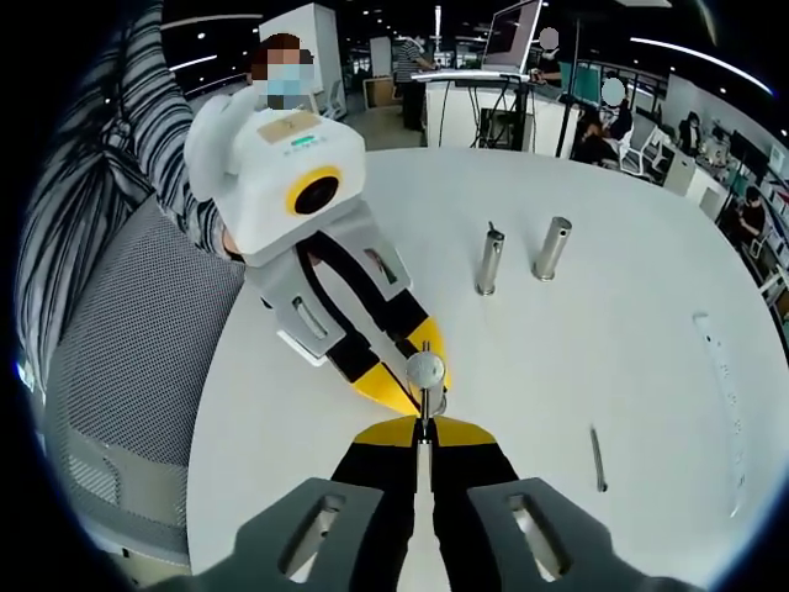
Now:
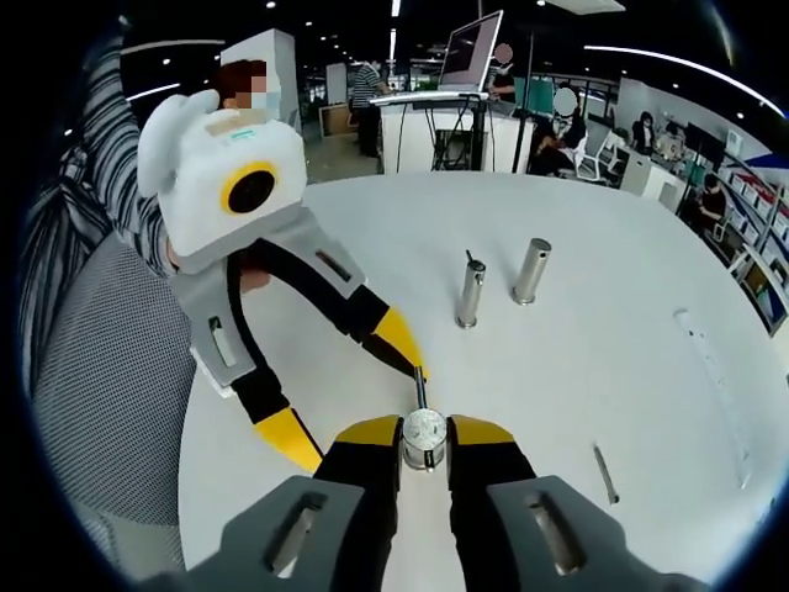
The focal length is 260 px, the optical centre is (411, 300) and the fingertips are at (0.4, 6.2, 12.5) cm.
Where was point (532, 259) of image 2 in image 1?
[553, 237]
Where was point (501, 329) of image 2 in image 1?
[517, 301]
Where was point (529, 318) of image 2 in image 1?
[546, 294]
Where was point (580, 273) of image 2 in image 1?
[601, 258]
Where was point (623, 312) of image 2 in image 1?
[638, 303]
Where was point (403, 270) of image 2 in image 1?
[432, 238]
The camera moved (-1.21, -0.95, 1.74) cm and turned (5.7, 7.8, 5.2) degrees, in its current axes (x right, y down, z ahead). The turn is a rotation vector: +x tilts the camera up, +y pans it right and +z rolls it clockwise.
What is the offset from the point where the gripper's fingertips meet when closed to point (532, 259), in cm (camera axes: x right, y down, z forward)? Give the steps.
Match in image 1: (553, 237)
Lens distortion: too large to triangulate
Estimated depth ≈ 20.1 cm
Right of the camera ≈ 10.3 cm
Down from the camera ≈ -3.4 cm
Offset = (right, down, depth) - fingertips = (10.3, -3.4, 20.1) - (0.4, 6.2, 12.5) = (9.9, -9.6, 7.6) cm
Between the fingers? no
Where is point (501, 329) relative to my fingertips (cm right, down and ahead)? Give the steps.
Match in image 1: (517, 301)
Lens distortion: too large to triangulate
Estimated depth ≈ 21.5 cm
Right of the camera ≈ 7.8 cm
Down from the camera ≈ 2.6 cm
Offset = (right, down, depth) - fingertips = (7.8, 2.6, 21.5) - (0.4, 6.2, 12.5) = (7.4, -3.6, 9.0) cm
Between the fingers? no
